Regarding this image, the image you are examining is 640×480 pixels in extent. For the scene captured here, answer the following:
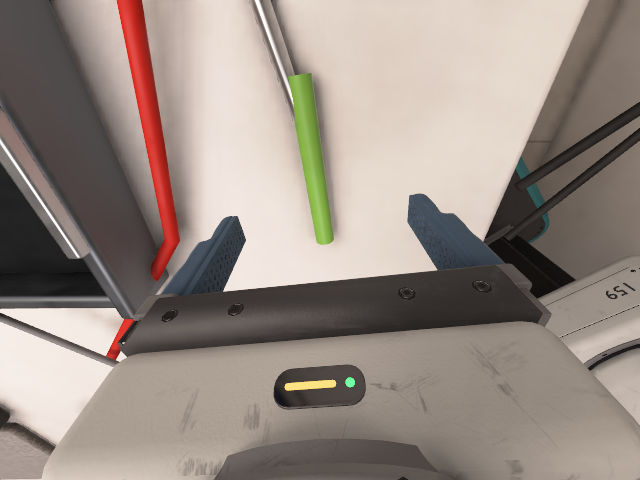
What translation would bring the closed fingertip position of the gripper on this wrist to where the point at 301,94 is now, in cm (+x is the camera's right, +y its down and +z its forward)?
(-1.6, -9.6, 2.2)

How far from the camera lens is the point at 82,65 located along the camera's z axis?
7.48 inches

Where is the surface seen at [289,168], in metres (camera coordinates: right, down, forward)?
(-0.029, -0.069, 0.235)

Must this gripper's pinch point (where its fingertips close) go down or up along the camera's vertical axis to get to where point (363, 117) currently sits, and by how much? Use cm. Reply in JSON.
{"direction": "up", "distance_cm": 9.2}

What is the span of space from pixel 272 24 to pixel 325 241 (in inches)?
7.03

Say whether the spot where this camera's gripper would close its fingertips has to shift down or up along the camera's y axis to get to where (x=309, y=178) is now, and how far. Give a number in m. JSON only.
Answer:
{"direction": "up", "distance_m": 0.042}

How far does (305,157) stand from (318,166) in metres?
0.014

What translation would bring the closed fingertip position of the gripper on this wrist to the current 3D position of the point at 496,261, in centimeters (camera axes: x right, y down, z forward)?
(6.5, 2.3, -7.0)

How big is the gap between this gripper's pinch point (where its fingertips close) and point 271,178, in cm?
10.3

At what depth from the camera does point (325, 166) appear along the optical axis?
235mm

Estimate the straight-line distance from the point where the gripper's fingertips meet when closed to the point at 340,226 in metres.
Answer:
0.110

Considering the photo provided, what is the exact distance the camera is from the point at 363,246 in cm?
28.6

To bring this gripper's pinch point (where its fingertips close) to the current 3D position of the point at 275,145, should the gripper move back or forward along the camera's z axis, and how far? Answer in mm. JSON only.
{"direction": "forward", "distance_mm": 60}

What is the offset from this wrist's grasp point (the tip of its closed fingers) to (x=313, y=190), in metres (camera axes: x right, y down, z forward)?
(-0.008, -0.032, 0.064)

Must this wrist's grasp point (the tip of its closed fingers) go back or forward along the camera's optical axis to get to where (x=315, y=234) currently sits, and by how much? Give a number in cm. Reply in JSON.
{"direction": "forward", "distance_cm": 9.6}

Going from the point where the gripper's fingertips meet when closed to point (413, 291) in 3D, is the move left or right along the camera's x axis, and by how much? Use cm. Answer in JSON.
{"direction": "right", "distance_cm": 2.5}

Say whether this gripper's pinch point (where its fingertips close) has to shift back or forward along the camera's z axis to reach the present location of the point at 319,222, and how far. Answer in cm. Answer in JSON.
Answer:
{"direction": "forward", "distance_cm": 8.3}

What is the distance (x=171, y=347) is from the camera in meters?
0.066

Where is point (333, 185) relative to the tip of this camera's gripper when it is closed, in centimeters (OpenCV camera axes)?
(1.1, -4.0, 8.2)
